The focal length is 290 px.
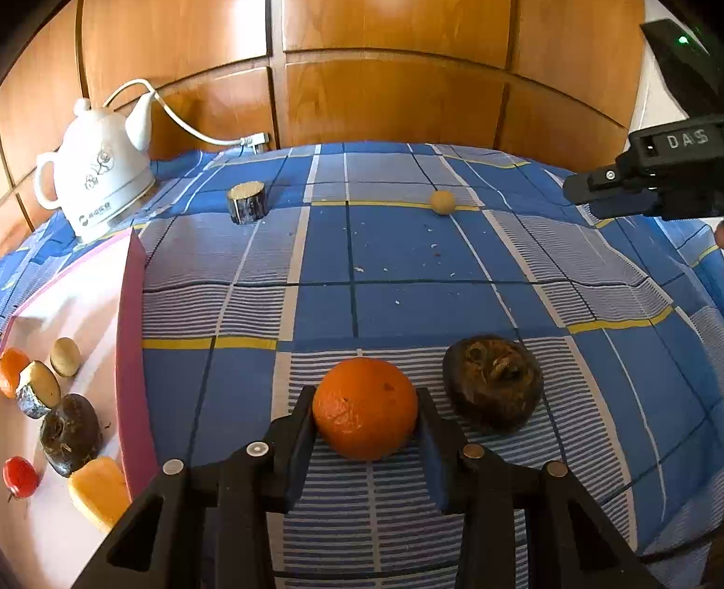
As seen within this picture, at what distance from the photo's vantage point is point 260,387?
0.403 feet

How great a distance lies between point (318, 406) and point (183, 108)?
0.512 m

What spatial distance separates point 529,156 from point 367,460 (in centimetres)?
59.6

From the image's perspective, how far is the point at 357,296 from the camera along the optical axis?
0.171 meters

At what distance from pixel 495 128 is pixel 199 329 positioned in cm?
54.1

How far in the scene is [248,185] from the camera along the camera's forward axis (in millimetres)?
231

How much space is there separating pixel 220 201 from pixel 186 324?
0.166m

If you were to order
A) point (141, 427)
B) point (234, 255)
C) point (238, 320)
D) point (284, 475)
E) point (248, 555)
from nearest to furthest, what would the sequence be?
point (248, 555) → point (284, 475) → point (141, 427) → point (238, 320) → point (234, 255)

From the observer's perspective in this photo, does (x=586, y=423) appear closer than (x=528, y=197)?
Yes

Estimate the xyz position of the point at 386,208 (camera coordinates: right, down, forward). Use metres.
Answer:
(0.022, -0.078, 0.251)

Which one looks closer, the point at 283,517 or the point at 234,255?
the point at 283,517

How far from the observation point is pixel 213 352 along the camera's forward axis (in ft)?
0.443

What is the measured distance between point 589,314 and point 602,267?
9.8 centimetres

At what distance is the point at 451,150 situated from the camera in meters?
0.398

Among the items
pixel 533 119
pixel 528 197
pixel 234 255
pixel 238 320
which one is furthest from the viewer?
pixel 533 119

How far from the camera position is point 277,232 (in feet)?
0.720

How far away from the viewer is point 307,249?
0.204 m

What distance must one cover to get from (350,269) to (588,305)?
0.601 feet

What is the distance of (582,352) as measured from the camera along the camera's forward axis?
0.140 meters

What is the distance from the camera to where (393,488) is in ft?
0.301

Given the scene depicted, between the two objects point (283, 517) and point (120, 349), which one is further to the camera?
point (120, 349)

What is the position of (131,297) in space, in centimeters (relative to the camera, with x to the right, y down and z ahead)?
(-14.5, -0.2, 13.9)

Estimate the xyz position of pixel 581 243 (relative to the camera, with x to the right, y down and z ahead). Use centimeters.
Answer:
(23.1, -6.0, 23.8)
